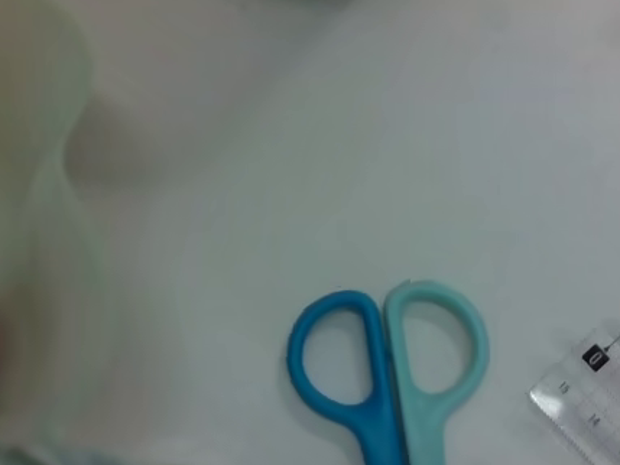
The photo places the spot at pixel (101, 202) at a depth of 260 millimeters.
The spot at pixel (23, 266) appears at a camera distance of 253 millimeters.
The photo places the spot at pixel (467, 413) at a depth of 236 millimeters.
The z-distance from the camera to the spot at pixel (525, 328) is 242 millimeters.
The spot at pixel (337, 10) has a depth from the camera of 275 millimeters.
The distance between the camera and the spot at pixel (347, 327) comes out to 245 millimeters.
